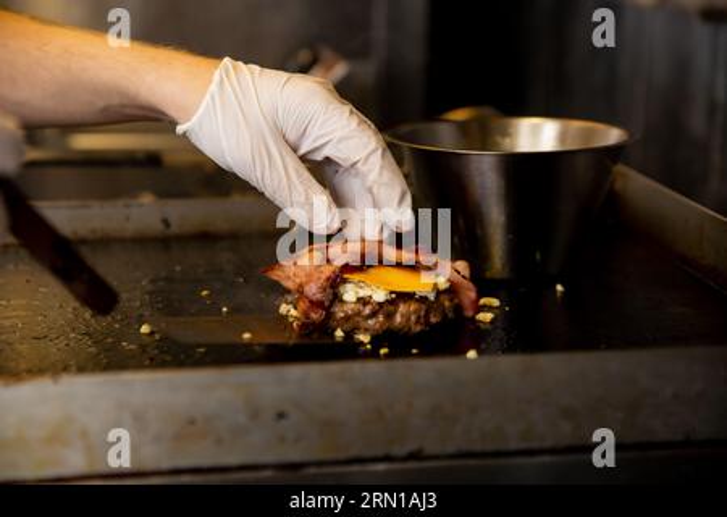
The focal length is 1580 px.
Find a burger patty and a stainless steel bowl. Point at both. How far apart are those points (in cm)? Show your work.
Burger patty: at (391, 314), depth ≈ 100.1 cm
Stainless steel bowl: at (509, 184), depth ≈ 108.7 cm
Offset across the image ≈ 12.0 cm
Depth offset = 108.7 − 100.1 = 8.6 cm
Total distance = √(offset across the image² + depth offset²) = √(12.0² + 8.6²) = 14.8 cm
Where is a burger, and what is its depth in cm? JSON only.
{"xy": [372, 290], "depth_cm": 101.2}
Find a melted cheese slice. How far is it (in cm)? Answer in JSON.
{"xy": [393, 278], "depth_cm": 102.0}
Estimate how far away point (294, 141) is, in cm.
105.6
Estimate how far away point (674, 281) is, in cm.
111.1
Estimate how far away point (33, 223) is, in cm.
125.3
